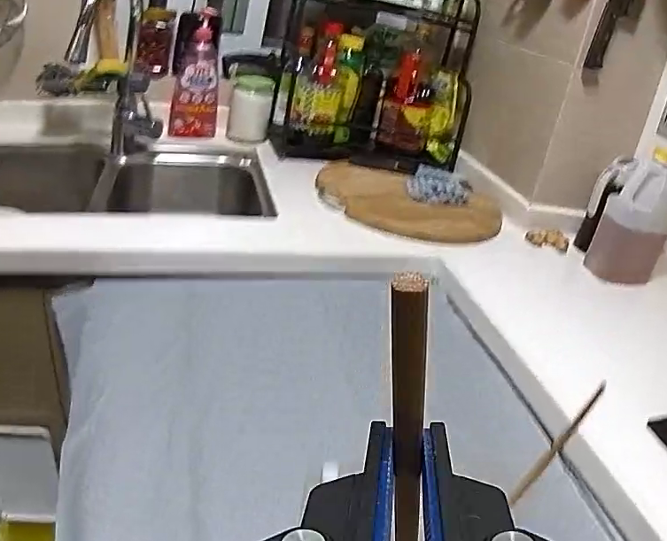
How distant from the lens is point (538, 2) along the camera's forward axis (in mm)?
907

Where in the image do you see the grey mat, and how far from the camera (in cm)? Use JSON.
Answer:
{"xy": [230, 381], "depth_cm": 57.3}

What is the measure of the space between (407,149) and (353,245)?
43.6 cm

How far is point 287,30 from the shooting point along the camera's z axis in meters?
1.214

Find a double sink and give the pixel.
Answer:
[89,187]

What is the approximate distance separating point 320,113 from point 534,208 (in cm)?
46.5

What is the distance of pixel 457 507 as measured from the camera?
0.278 feet

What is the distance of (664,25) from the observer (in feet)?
2.621

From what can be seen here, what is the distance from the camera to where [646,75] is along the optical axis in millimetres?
848

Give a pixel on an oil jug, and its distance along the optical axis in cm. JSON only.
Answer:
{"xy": [633, 220], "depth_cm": 79.8}

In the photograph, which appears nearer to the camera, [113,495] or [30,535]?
[113,495]

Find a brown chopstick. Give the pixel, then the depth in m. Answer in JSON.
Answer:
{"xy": [408, 364], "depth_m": 0.101}

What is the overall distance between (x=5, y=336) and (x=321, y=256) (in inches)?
19.44

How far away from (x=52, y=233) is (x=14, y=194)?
441mm

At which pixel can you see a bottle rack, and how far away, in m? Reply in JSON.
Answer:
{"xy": [382, 79], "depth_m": 1.144}

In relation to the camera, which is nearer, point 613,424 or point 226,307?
point 613,424

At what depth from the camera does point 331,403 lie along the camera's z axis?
1.859 ft

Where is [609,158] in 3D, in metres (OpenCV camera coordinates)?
(0.519, -0.221, 0.924)

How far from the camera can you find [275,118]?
46.78 inches

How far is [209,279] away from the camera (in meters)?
0.739

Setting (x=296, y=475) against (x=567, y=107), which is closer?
(x=296, y=475)

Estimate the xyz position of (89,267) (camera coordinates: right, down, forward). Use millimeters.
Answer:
(-332, -7, 683)
